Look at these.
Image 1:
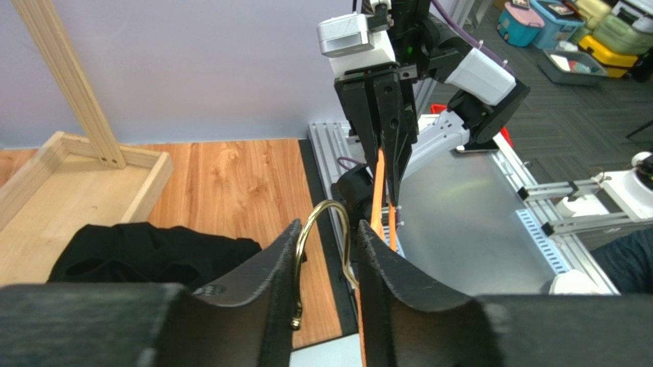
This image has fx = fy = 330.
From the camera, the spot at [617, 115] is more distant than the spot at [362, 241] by 103.5 inches.
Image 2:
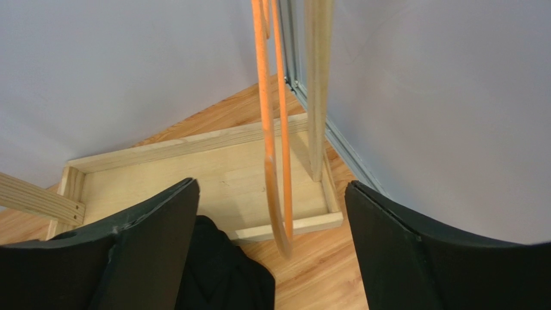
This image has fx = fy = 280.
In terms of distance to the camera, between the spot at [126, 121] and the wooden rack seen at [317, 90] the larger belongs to the spot at [126, 121].
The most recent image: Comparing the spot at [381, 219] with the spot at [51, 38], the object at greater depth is the spot at [51, 38].
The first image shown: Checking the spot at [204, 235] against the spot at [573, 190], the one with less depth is the spot at [204, 235].
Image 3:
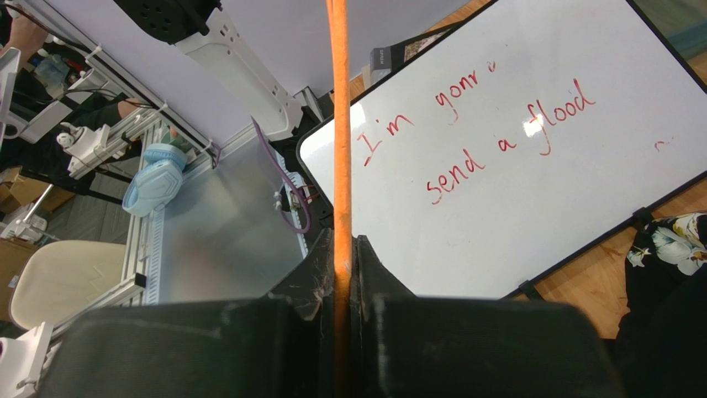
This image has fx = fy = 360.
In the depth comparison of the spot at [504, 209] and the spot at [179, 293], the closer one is the spot at [504, 209].
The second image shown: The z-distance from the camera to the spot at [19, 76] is 17.7 inches.
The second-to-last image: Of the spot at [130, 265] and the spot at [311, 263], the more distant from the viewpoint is the spot at [311, 263].
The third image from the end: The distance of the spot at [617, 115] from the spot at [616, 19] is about 34.4 inches.
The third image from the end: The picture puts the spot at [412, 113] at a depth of 13.4 inches.
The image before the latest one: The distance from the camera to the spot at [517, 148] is 10.5 inches.
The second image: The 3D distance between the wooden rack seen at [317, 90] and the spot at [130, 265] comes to 10.9 inches.
